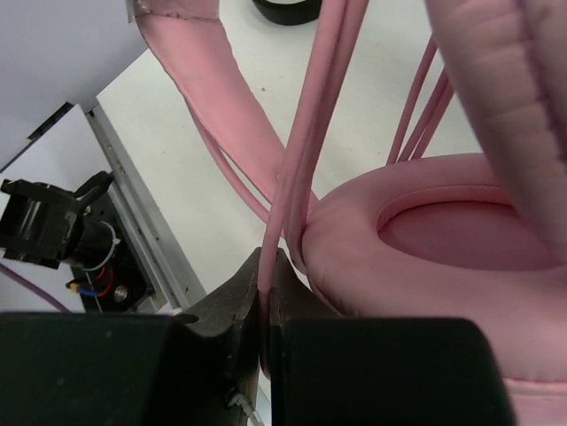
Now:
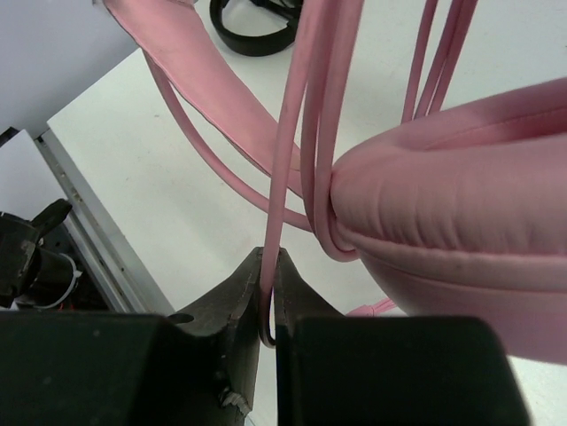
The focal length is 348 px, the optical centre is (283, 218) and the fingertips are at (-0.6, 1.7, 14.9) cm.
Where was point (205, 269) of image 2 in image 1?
[229, 245]
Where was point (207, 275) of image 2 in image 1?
[231, 251]
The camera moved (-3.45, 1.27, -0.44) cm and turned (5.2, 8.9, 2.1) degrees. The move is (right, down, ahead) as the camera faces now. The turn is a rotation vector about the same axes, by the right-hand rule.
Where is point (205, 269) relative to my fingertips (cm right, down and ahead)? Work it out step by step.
In image 1: (229, 245)
Lens distortion: small
With the camera's turn undone = (229, 245) rotated by (-5.2, -8.9, -2.1) degrees = (172, 282)
Disparity in x = 172 − 205 = -33 px
Pixels from centre = 172 − 283 = -111 px
Depth = (focal length × move right − pixels from centre × move ahead) ÷ disparity = (348 × (-3.45) − (-111) × (-0.44)) ÷ (-33) = (-1200.6 − 48.84) ÷ (-33) = -1249.44 ÷ (-33) = 37.9 cm
Right of the camera = (x − centre x) × depth ÷ focal length = (205 − 283) × 37.9 ÷ 348 = -8.5 cm
Down from the camera = (y − centre y) × depth ÷ focal length = (269 − 218) × 37.9 ÷ 348 = 5.6 cm
From the fingertips = (right, down, depth) − fingertips = (-8.5, 5.6, 37.9) − (-0.6, 1.7, 14.9) = (-7.9, 3.9, 23.0) cm
Would the fingertips close on that exact spot? no
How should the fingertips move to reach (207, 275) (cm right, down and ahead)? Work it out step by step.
In image 1: (231, 251)
Lens distortion: small
With the camera's turn undone = (231, 251) rotated by (-5.2, -8.9, -2.1) degrees = (175, 288)
Disparity in x = 175 − 207 = -32 px
Pixels from centre = 175 − 283 = -108 px
Depth = (focal length × move right − pixels from centre × move ahead) ÷ disparity = (348 × (-3.45) − (-108) × (-0.44)) ÷ (-32) = (-1200.6 − 47.52) ÷ (-32) = -1248.12 ÷ (-32) = 39.0 cm
Right of the camera = (x − centre x) × depth ÷ focal length = (207 − 283) × 39.0 ÷ 348 = -8.5 cm
Down from the camera = (y − centre y) × depth ÷ focal length = (275 − 218) × 39.0 ÷ 348 = 6.4 cm
From the fingertips = (right, down, depth) − fingertips = (-8.5, 6.4, 39.0) − (-0.6, 1.7, 14.9) = (-7.9, 4.7, 24.1) cm
Would the fingertips close on that exact spot? no
